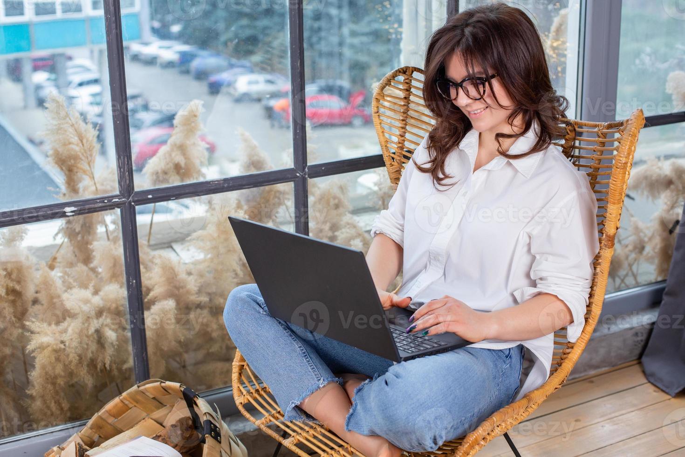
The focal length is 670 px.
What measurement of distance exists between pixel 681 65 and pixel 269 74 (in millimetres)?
1459

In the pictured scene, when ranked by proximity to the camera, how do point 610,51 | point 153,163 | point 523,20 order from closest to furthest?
point 523,20
point 153,163
point 610,51

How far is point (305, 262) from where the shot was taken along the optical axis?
1.22 meters

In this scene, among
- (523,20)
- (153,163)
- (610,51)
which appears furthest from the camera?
(610,51)

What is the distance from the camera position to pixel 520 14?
4.64 feet

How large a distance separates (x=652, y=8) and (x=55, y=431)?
220cm

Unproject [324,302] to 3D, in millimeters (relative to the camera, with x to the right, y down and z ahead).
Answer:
(-34, 140, 1258)

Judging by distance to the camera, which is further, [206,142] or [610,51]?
[610,51]

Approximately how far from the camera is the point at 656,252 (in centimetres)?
244

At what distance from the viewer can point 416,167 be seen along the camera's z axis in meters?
1.62

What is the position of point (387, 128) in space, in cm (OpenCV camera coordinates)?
(14, -30, 200)

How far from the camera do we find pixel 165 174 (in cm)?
172

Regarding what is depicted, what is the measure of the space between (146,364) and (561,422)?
1232mm

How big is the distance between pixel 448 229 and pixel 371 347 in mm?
392

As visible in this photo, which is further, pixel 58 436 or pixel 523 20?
pixel 58 436

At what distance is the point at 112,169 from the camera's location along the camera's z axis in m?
1.66

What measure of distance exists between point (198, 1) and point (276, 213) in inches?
23.5

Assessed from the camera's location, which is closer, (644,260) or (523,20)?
(523,20)

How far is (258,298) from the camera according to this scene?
1.47 meters

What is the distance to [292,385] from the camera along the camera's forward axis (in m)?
1.37

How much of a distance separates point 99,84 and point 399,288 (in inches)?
34.7

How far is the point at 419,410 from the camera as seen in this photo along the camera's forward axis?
1.21 m

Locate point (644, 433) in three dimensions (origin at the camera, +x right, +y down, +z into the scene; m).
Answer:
(0.89, 0.60, 1.95)
